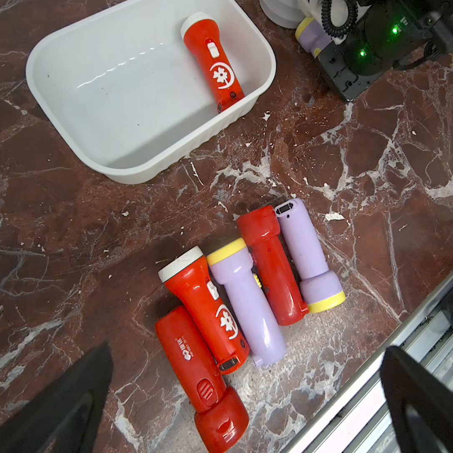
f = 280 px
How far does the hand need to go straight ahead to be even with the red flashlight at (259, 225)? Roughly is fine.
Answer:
~20 cm
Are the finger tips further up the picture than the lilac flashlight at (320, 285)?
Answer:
No
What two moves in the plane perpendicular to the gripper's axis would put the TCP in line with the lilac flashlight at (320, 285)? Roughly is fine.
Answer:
Right: 8 cm / down: 12 cm
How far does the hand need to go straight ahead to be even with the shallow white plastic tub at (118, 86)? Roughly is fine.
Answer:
~31 cm
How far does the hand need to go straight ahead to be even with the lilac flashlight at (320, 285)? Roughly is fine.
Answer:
~17 cm
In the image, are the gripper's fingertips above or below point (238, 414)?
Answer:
Above
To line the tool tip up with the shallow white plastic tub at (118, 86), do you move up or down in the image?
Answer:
Up
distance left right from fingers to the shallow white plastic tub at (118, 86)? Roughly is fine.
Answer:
Left: 16 cm
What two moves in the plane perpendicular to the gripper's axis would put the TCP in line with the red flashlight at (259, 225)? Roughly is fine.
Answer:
Right: 2 cm / down: 7 cm
